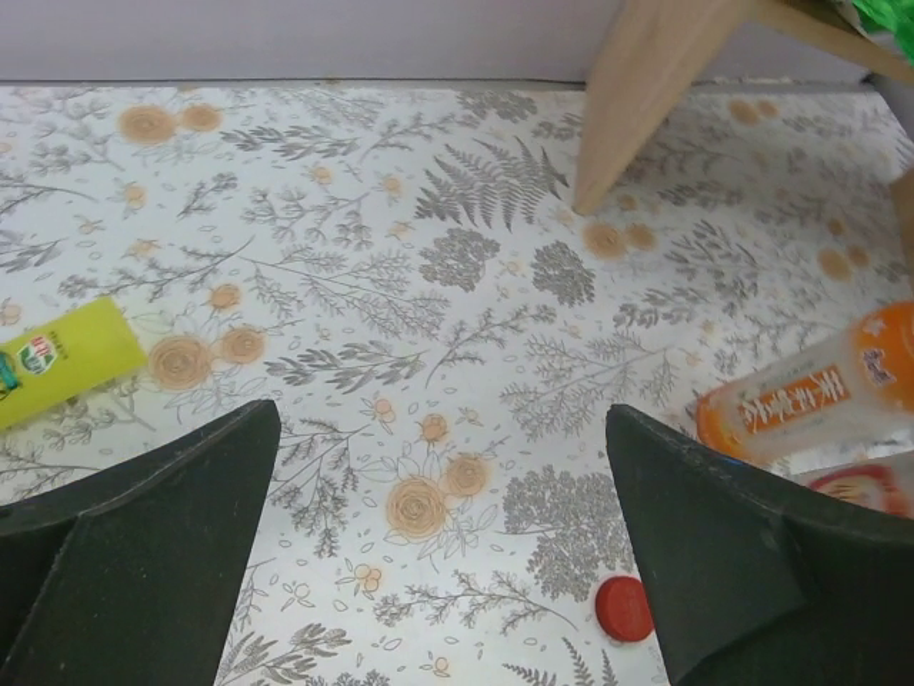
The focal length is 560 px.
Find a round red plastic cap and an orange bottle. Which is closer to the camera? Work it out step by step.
Round red plastic cap: at (623, 613), depth: about 36.3 cm
Orange bottle: at (846, 389), depth: about 31.7 cm
Depths: 31.7 < 36.3
Closer: orange bottle
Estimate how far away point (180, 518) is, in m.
0.097
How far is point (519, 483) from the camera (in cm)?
39.0
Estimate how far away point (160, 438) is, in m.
0.345
